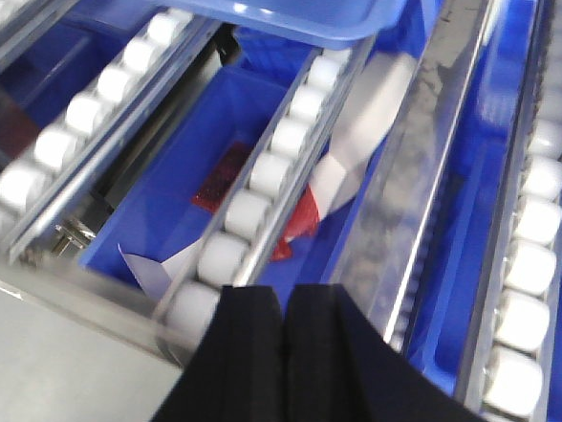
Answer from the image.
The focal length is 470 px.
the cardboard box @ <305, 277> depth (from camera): not visible
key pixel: not found
